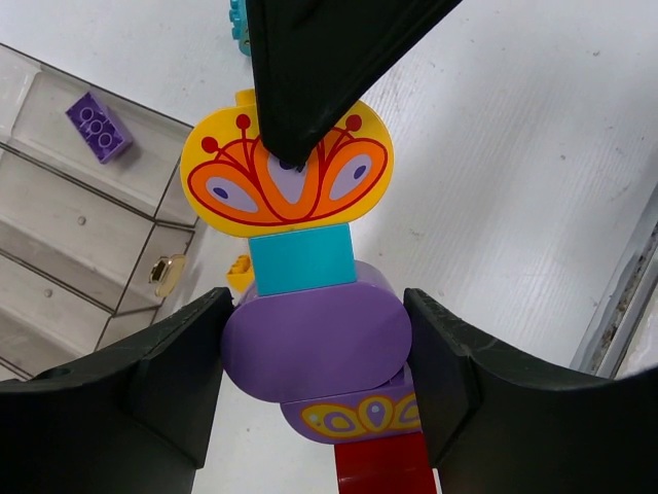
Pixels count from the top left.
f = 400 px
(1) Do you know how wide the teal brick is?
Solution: 18 mm.
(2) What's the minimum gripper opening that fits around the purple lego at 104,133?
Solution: 35 mm.
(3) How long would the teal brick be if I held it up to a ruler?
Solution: 31 mm.
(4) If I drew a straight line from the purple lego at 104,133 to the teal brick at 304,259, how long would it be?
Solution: 324 mm.
